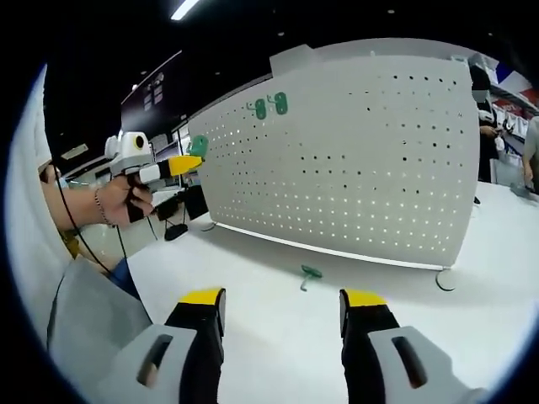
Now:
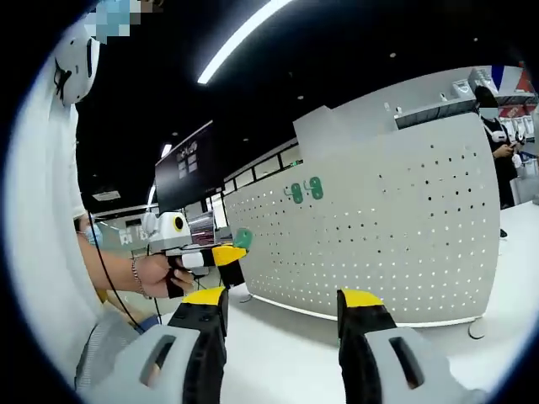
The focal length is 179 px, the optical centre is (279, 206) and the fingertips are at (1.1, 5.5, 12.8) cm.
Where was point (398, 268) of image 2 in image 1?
[364, 193]
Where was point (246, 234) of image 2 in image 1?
[202, 141]
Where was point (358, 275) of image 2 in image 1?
[320, 197]
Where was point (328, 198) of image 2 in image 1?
[293, 113]
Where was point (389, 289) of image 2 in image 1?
[354, 215]
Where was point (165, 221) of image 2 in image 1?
[126, 141]
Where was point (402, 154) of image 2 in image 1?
[376, 77]
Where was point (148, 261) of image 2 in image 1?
[109, 185]
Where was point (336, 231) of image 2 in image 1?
[299, 148]
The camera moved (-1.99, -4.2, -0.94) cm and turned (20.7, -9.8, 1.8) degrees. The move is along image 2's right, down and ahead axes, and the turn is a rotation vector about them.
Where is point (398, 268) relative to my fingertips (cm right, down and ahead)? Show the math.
In image 1: (364, 193)
Lens distortion: too large to triangulate
Depth by eye: about 25.1 cm
Right of the camera: about 21.1 cm
Down from the camera: about 11.0 cm
From the fingertips = (right, down, depth) - fingertips = (21.1, 11.0, 25.1) - (1.1, 5.5, 12.8) = (20.0, 5.5, 12.3) cm
Between the fingers? no
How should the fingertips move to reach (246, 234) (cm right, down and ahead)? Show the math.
In image 1: (202, 141)
Lens distortion: too large to triangulate
Depth by eye: about 25.9 cm
Right of the camera = (x - centre x) * depth / focal length = (246 - 279) * 25.9 / 179 = -4.8 cm
Down from the camera = (y - centre y) * depth / focal length = (234 - 206) * 25.9 / 179 = 4.1 cm
From the fingertips = (right, down, depth) - fingertips = (-4.8, 4.1, 25.9) - (1.1, 5.5, 12.8) = (-5.9, -1.4, 13.1) cm
Between the fingers? no
